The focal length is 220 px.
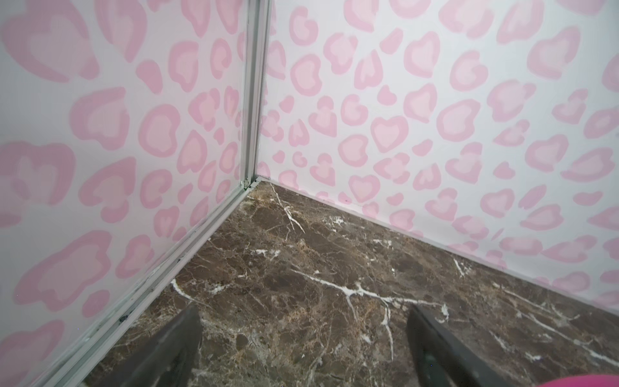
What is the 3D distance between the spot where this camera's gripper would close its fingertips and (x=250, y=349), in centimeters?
23.1

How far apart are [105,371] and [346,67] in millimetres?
535

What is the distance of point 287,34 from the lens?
1.375ft

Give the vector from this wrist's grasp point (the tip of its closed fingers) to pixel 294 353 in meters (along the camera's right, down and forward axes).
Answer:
(-0.007, 0.142, 0.185)

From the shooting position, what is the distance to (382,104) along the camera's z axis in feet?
1.41

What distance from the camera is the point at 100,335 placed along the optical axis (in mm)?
291

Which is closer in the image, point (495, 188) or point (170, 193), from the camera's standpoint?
point (170, 193)

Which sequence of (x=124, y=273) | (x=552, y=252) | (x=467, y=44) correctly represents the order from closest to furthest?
1. (x=124, y=273)
2. (x=467, y=44)
3. (x=552, y=252)

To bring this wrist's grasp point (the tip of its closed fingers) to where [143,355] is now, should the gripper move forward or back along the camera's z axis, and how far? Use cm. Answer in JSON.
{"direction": "back", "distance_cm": 2.7}

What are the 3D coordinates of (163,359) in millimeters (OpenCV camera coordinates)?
(-45, 51, 71)

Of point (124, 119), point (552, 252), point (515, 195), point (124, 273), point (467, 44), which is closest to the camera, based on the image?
point (124, 119)

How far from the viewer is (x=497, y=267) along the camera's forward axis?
1.585ft

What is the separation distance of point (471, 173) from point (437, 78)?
19.3cm

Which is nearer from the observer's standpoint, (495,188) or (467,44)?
(467,44)

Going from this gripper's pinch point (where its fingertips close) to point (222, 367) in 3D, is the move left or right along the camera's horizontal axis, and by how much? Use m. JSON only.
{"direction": "left", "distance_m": 0.091}

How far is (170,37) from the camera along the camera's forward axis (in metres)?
0.27

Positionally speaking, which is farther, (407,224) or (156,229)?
(407,224)

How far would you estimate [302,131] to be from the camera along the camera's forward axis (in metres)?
0.50

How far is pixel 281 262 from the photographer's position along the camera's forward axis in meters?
0.38

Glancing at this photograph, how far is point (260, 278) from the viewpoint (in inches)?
13.72

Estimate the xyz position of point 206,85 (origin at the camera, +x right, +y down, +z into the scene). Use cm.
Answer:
(-15.7, -16.7, 35.9)

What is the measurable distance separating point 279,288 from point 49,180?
0.29m

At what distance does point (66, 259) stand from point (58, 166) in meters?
0.10

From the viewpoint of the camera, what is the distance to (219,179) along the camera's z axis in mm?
487

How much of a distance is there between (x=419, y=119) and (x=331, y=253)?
0.30 m

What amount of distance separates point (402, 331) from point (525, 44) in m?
0.46

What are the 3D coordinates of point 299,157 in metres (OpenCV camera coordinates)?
(-0.004, -0.083, 0.537)
